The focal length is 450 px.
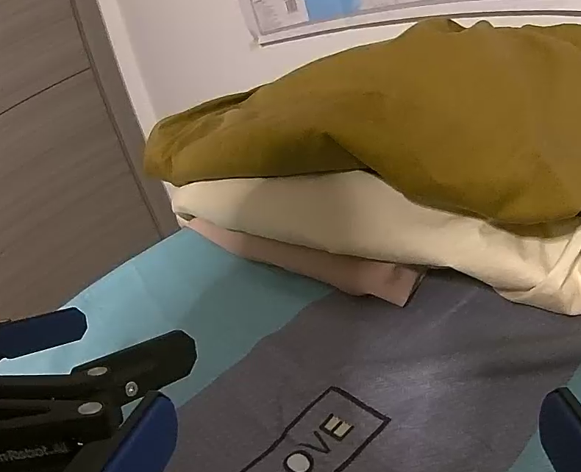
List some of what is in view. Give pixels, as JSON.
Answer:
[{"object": "mustard garment", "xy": [428, 125]}]

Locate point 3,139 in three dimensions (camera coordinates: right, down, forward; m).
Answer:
(-0.843, -0.290, 1.106)

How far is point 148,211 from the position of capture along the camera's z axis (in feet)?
4.572

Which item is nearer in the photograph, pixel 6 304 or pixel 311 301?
pixel 311 301

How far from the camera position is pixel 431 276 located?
25.4 cm

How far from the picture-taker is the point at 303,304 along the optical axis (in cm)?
26.8

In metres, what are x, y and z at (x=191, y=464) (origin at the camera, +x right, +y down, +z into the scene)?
(-0.047, 0.099, 0.179)

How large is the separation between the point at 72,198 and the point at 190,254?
1060 millimetres

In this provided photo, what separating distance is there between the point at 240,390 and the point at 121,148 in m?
1.248

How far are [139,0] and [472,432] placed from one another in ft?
3.736

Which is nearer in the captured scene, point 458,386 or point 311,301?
point 458,386

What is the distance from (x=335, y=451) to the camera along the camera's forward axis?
0.171 meters

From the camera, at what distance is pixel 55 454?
0.094 m

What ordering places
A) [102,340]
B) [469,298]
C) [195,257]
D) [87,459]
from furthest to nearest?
[195,257] > [102,340] > [469,298] > [87,459]

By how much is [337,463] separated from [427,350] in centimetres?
7.2

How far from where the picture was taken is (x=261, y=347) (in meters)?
0.243

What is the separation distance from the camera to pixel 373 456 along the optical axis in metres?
0.164

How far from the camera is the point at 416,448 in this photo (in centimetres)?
16.1
